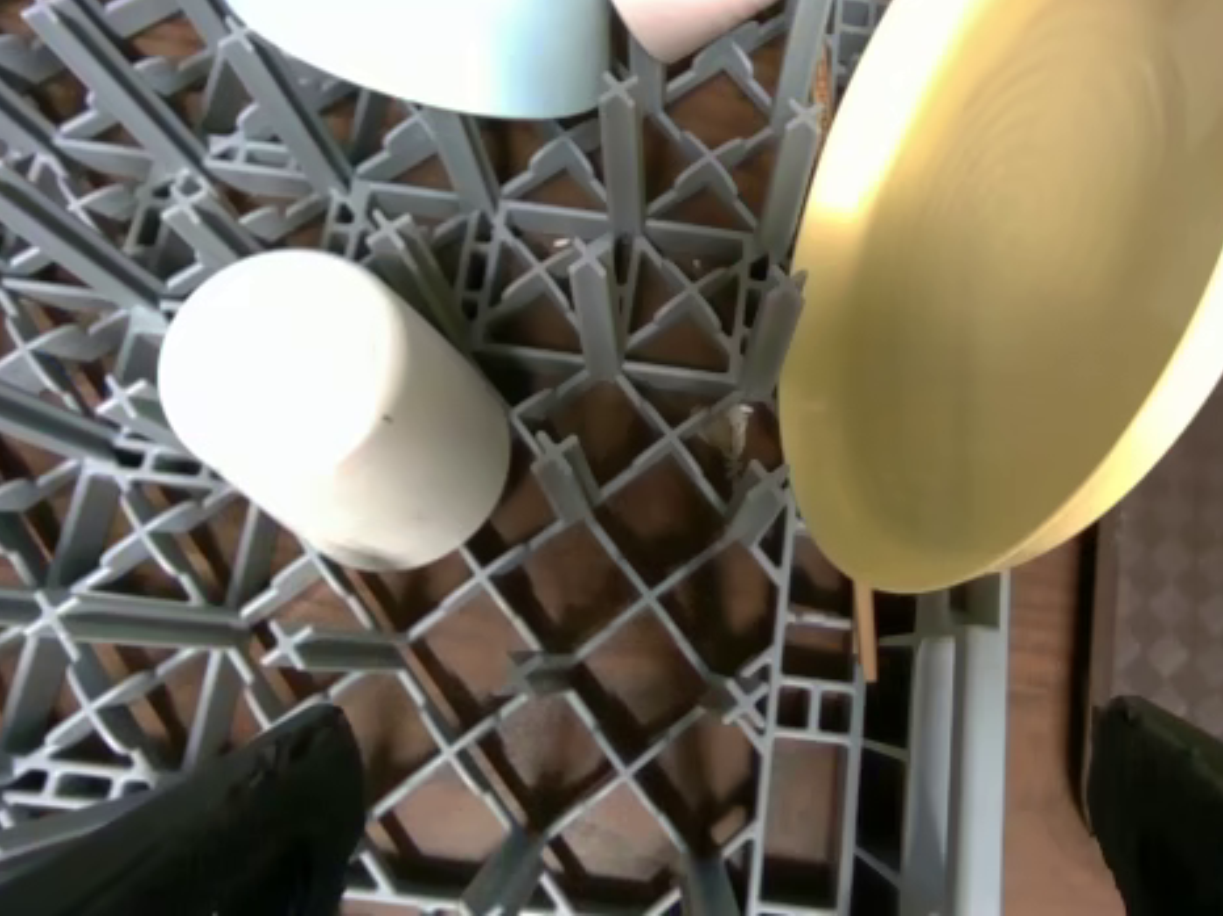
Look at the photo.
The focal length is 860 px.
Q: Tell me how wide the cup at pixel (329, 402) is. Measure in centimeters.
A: 5.9 cm
